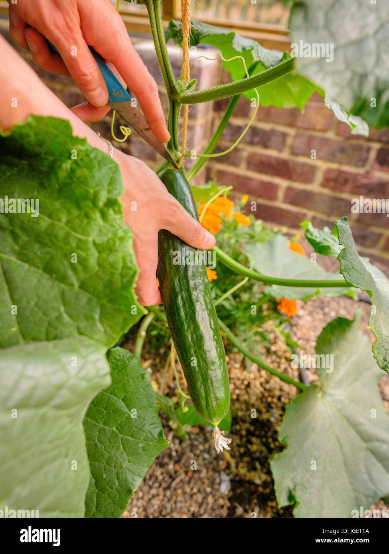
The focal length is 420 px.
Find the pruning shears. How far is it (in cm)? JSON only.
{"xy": [127, 107], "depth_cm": 40.2}
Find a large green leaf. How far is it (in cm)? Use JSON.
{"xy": [120, 436], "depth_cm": 41.0}
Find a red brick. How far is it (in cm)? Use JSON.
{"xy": [331, 149], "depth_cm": 92.2}
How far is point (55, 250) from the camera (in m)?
0.28
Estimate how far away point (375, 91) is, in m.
0.25
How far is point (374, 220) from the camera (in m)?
0.97
